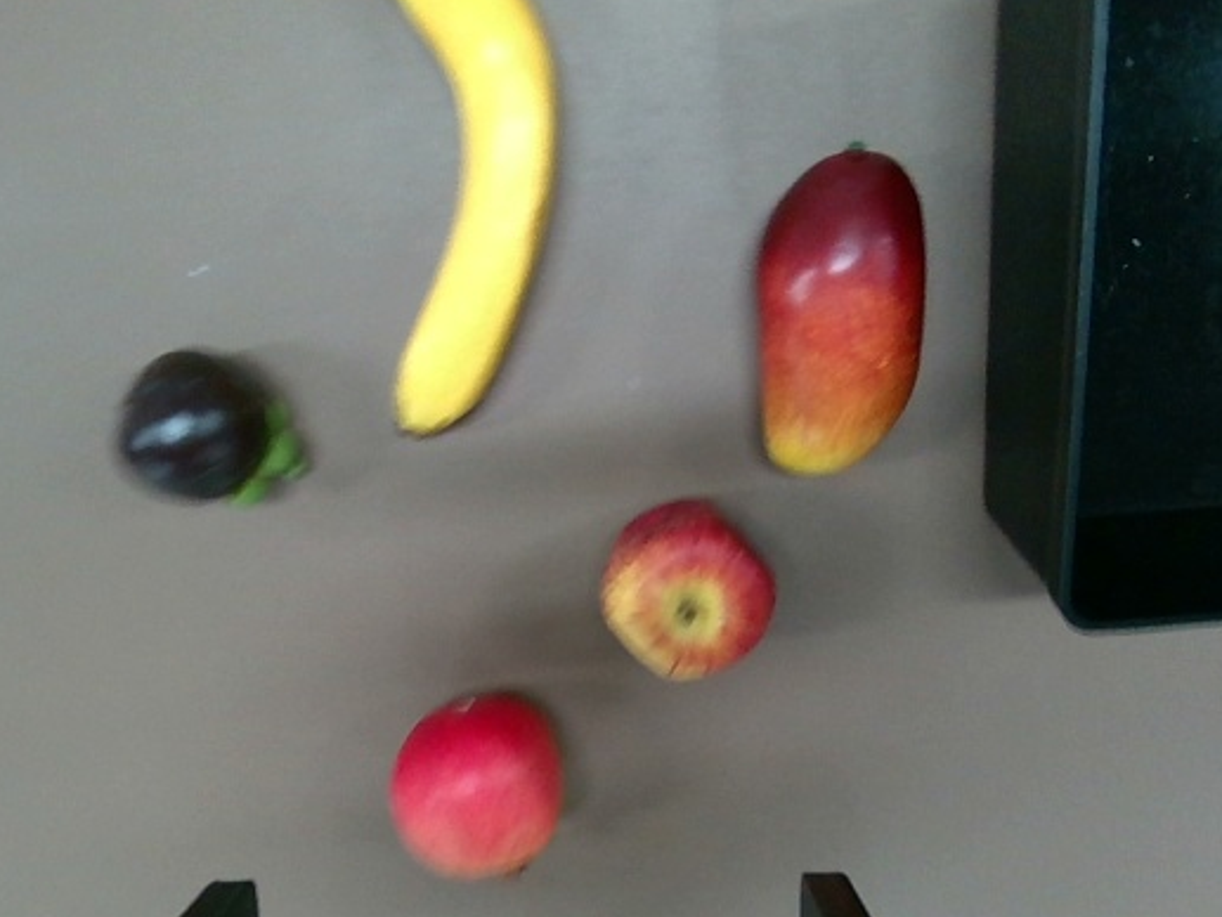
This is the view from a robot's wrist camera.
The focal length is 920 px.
the red-and-yellow mango-like fruit at (840, 280) len (mm): 116
d(the apple at (689, 589), the box at (1166, 185)) (mm): 249
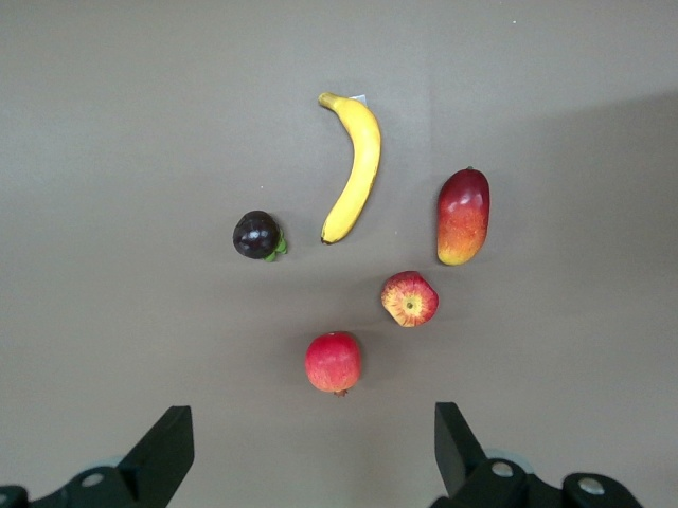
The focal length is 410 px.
d(the dark round fruit at (257, 232), the apple at (408, 296)) (mm): 203
